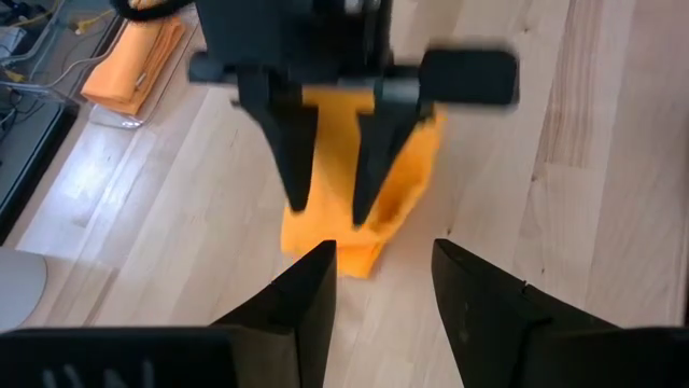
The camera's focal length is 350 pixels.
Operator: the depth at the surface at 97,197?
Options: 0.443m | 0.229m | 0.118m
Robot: 0.443m
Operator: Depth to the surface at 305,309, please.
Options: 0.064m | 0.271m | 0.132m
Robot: 0.064m
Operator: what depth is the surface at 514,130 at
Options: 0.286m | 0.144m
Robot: 0.286m
